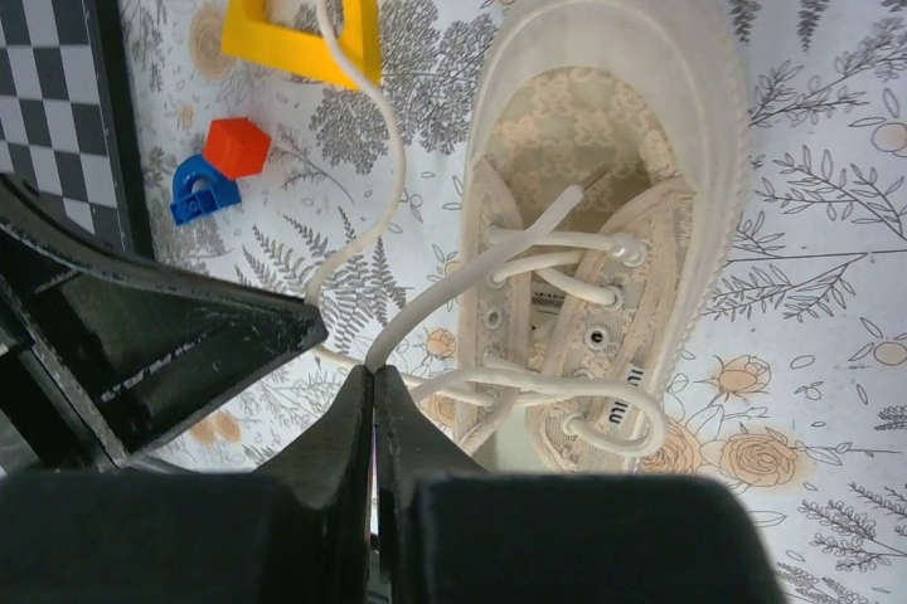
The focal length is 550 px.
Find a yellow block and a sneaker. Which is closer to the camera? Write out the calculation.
Yellow block: at (285, 49), depth ≈ 27.5 cm
Sneaker: at (607, 131), depth ≈ 18.3 cm
Depths: 18.3 < 27.5
Closer: sneaker
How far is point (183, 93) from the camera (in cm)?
34.7
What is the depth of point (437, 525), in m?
0.032
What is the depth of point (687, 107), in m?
0.165
